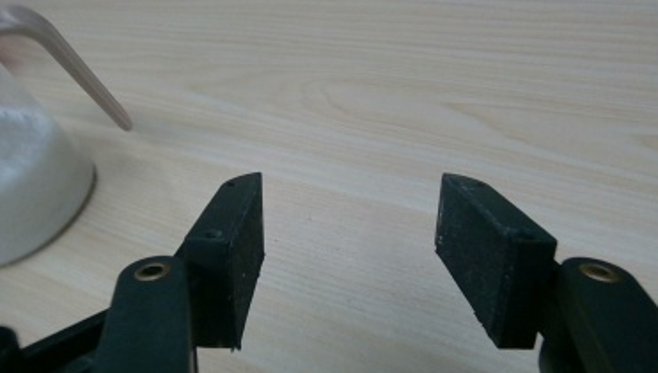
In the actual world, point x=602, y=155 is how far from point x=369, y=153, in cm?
10.3 cm
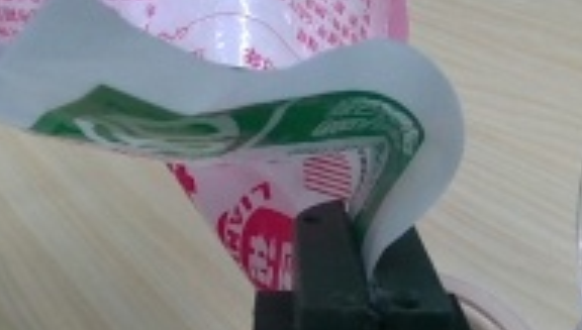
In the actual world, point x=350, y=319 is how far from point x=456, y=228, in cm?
24.5 cm
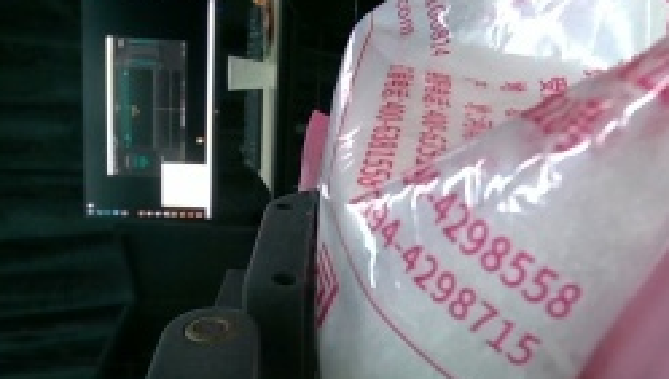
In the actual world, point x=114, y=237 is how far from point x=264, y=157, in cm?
95.5 cm
